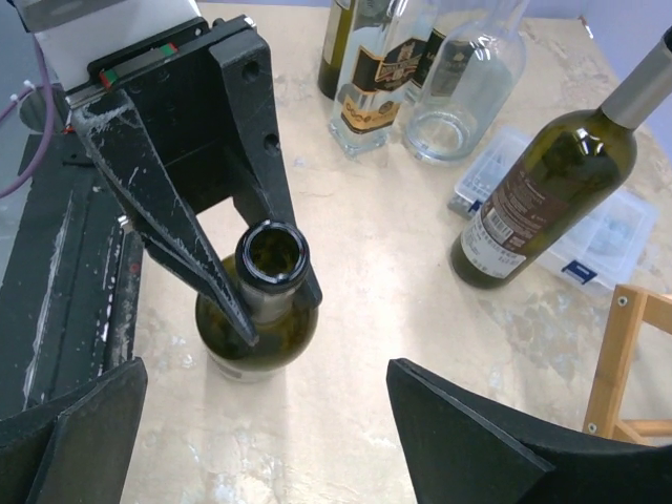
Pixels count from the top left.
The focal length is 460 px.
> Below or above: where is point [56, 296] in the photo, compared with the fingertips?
above
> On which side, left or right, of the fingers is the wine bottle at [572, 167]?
right
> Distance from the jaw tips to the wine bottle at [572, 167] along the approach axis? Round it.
22 centimetres
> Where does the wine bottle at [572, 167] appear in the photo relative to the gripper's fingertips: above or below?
above
